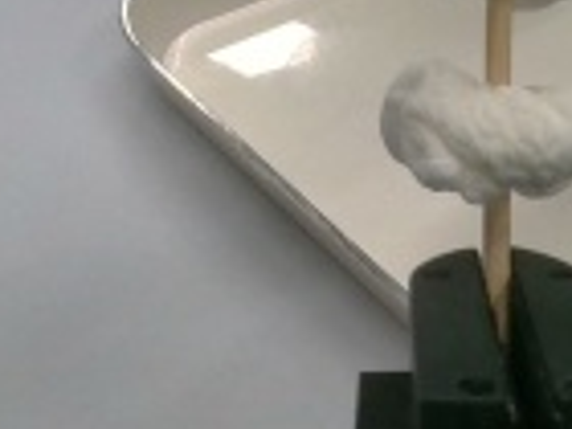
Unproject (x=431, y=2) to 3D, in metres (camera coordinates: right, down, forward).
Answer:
(0.043, -0.062, 0.260)

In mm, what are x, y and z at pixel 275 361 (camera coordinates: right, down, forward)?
(-2, 29, 175)

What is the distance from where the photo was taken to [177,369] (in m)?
0.174

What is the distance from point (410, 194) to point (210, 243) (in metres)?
0.047

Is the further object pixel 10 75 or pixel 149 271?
pixel 10 75

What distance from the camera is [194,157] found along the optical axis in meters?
0.215

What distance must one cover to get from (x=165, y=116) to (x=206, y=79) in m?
0.016

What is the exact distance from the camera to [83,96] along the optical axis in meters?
0.230

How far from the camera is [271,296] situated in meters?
0.187

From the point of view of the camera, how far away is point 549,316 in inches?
3.42

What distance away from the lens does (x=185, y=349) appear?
0.177 meters

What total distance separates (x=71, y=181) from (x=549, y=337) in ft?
0.480

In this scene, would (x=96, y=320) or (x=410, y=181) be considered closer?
(x=96, y=320)

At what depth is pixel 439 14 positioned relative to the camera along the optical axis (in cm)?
25.5

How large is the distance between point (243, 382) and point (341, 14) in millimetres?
123

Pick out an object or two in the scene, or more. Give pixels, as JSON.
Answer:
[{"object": "thin wooden skewer", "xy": [500, 22]}]

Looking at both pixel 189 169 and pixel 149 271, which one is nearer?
pixel 149 271

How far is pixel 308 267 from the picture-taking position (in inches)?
7.56
